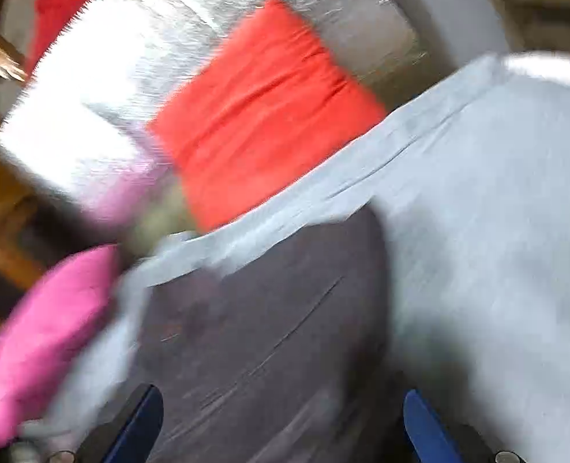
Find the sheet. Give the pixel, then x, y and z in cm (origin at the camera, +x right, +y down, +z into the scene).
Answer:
[563, 251], at (15.8, 0.4, 15.6)

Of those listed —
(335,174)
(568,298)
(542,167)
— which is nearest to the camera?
(568,298)

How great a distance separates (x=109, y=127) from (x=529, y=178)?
86.8 centimetres

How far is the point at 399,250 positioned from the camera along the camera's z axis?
25.5 centimetres

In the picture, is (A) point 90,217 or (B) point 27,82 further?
(A) point 90,217

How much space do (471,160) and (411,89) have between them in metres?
0.56

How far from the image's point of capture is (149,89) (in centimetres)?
74.5

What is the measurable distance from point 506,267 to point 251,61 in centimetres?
60.5

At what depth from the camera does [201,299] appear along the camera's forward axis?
15.64 inches

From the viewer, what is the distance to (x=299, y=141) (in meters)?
0.58

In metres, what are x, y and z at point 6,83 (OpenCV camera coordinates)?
(-0.824, -0.493, 0.759)

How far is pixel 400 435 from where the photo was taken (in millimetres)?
143

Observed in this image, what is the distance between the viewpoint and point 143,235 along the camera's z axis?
3.216 feet

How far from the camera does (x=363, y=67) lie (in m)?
0.72

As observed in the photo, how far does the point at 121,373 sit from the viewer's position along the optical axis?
1.550ft

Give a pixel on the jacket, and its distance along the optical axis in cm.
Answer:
[268,359], 23.6 cm

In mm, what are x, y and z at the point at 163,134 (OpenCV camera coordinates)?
(-269, -225, 749)

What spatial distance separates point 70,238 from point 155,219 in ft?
0.95
